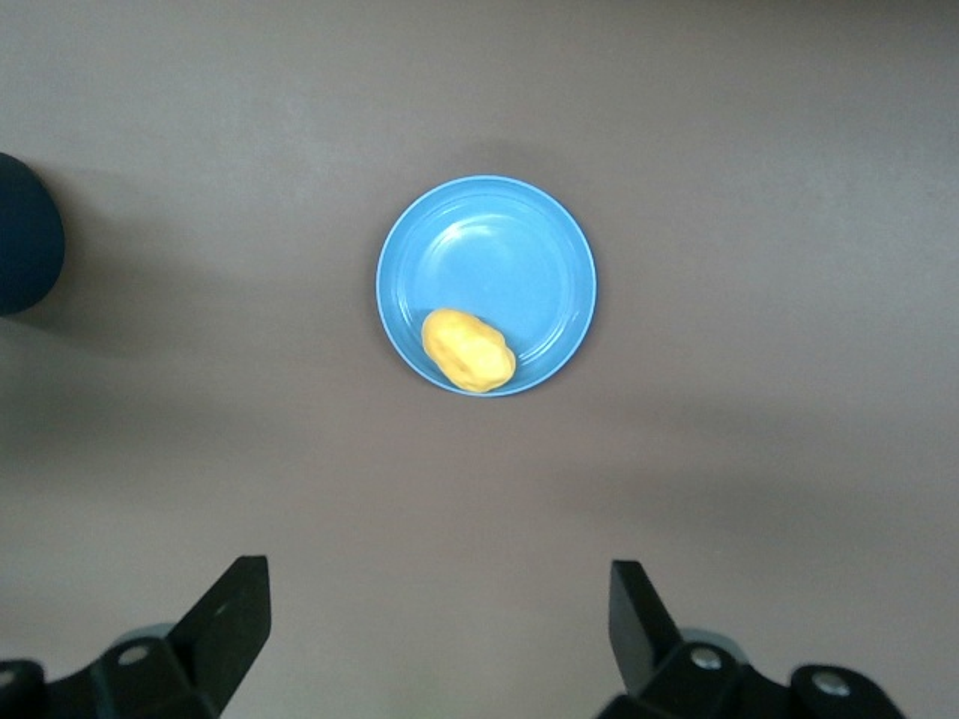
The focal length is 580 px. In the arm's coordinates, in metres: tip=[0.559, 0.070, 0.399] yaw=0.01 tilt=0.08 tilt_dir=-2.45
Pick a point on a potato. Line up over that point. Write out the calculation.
Potato: pixel (468, 351)
Going straight down, the gripper lands at: (491, 364)
Gap right in the picture ~ -0.020 m
Gap up in the picture ~ 0.012 m
Picture right, in the arm's axes = (cos(yaw), sin(yaw)) = (cos(0.01), sin(0.01)) = (1.000, 0.010)
Picture up, in the arm's axes = (-sin(yaw), cos(yaw)) = (-0.010, 1.000)
Move = gap right * picture right + gap up * picture up = -0.020 * (1.000, 0.010) + 0.012 * (-0.010, 1.000) = (-0.020, 0.012) m
Target = tip + move = (0.559, 0.070) + (-0.020, 0.012) = (0.539, 0.082) m
Length of the move = sqrt((-0.020)**2 + 0.012**2) = 0.023 m
Lined up to begin with (within 0.02 m)? 0.023 >= 0.02, so no
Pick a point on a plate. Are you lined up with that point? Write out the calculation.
Plate: pixel (495, 247)
Going straight down, the gripper lands at: (491, 364)
Gap right in the picture ~ 0.003 m
Gap up in the picture ~ 0.102 m
Picture right, in the arm's axes = (cos(yaw), sin(yaw)) = (cos(0.01), sin(0.01)) = (1.000, 0.010)
Picture up, in the arm's axes = (-sin(yaw), cos(yaw)) = (-0.010, 1.000)
Move = gap right * picture right + gap up * picture up = 0.003 * (1.000, 0.010) + 0.102 * (-0.010, 1.000) = (0.002, 0.102) m
Target = tip + move = (0.559, 0.070) + (0.002, 0.102) = (0.561, 0.172) m
Length of the move = sqrt(0.002**2 + 0.102**2) = 0.102 m
Lined up (within 0.02 m)? 0.102 >= 0.02, so no
